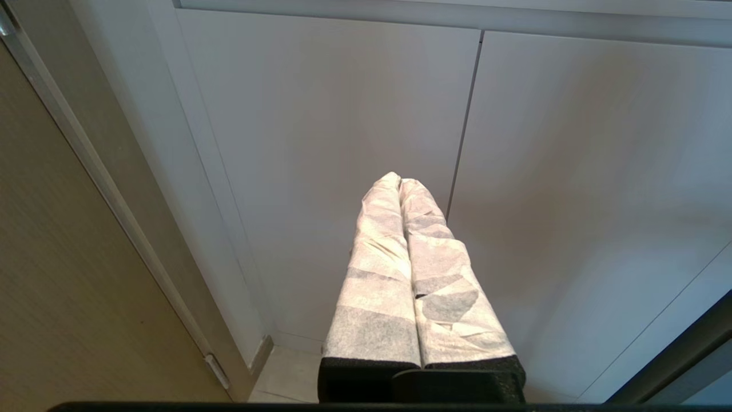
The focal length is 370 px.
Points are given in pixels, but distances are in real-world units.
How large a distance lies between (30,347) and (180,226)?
29.1 centimetres

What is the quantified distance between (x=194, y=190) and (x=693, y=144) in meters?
0.84

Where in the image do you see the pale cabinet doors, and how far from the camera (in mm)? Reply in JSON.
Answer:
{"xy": [320, 143], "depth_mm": 650}

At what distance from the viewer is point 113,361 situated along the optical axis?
2.144ft

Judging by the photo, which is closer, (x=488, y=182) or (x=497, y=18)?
(x=497, y=18)

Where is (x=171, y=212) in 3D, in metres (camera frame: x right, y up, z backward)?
(-0.373, -0.003, -0.705)

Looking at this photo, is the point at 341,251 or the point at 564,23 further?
the point at 341,251

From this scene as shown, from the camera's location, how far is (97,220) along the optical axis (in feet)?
1.86

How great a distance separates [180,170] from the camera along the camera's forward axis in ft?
2.29

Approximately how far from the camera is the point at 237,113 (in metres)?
0.65

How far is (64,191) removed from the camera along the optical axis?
0.51 meters

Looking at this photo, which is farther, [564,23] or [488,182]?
[488,182]

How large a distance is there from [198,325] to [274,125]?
0.52m

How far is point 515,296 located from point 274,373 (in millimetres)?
841

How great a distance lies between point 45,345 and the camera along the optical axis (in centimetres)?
53.1

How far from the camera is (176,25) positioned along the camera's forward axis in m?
0.56

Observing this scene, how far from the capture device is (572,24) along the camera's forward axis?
1.501ft

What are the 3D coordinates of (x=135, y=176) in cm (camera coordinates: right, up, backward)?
(-37.9, 5.6, -60.3)
